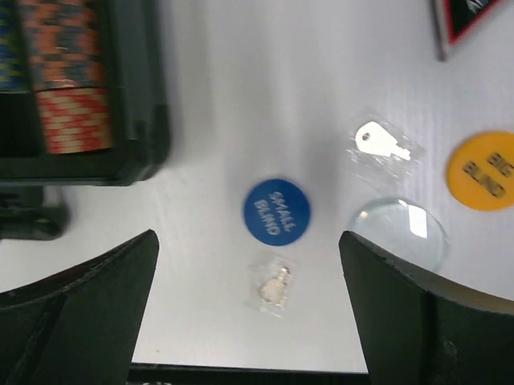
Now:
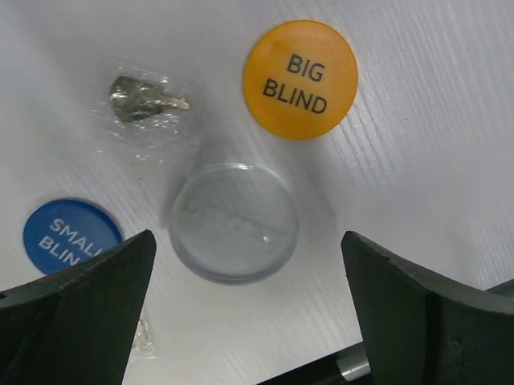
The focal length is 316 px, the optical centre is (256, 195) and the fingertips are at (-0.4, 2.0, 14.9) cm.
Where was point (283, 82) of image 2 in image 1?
[479, 166]
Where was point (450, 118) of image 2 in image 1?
out of view
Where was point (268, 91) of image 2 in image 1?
[467, 168]
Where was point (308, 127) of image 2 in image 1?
[483, 201]
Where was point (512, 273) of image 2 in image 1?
out of view
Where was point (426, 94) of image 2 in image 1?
out of view
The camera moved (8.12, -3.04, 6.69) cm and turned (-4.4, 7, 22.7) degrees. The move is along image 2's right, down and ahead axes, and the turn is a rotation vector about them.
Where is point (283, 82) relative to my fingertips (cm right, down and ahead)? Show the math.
Same point in image 1: (479, 166)
Lens distortion: small
Without the rotation = (479, 166) rotated by (4.4, -7, -22.7) degrees = (399, 72)
Shift in x = 399 − 283 = 116 px
Pixels from centre = 399 − 256 = 143 px
Depth = (focal length × move right − pixels from centre × move ahead) ÷ shift = (316 × 8.12 − 143 × 6.69) ÷ 116 = (2565.92 − 956.67) ÷ 116 = 1609.25 ÷ 116 = 13.9 cm
Right of the camera = (x − centre x) × depth ÷ focal length = (283 − 256) × 13.9 ÷ 316 = 1.2 cm
Down from the camera = (y − centre y) × depth ÷ focal length = (82 − 195) × 13.9 ÷ 316 = -5.0 cm
From the fingertips = (right, down, depth) − fingertips = (1.2, -5.0, 13.9) − (-0.4, 2.0, 14.9) = (1.6, -7.0, -1.0) cm
Between the fingers? no
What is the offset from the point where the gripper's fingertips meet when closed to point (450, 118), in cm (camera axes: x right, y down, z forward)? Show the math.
Same point in image 1: out of view, so can't triangulate
Depth ≈ 14.0 cm
Right of the camera = (x − centre x) × depth ÷ focal length = (450 − 256) × 14.0 ÷ 316 = 8.6 cm
Down from the camera = (y − centre y) × depth ÷ focal length = (118 − 195) × 14.0 ÷ 316 = -3.4 cm
From the fingertips = (right, down, depth) − fingertips = (8.6, -3.4, 14.0) − (-0.4, 2.0, 14.9) = (9.0, -5.4, -0.9) cm
Between the fingers? no
